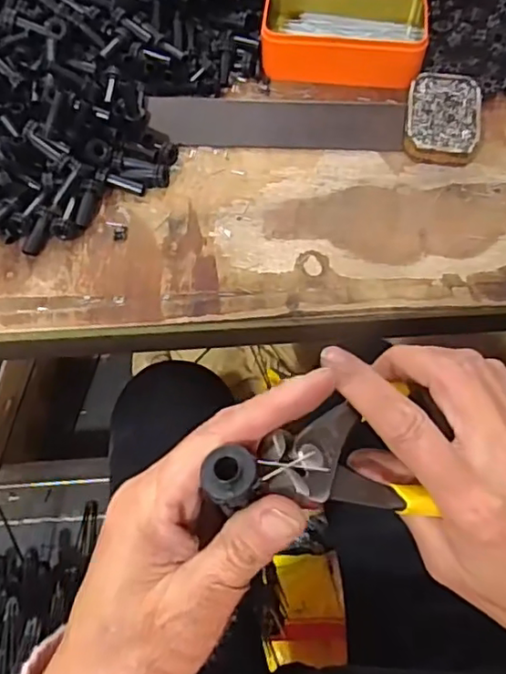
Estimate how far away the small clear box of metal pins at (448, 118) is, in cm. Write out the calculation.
Opposite edges: (442, 74), (442, 164)
Real size ≈ 7.8 cm
Apparent size = 164 - 74 = 90 px
Focal length ≈ 590 px
Distance = focal length * real size / apparent size = 590 * 7.8 / 90 = 51.1 cm
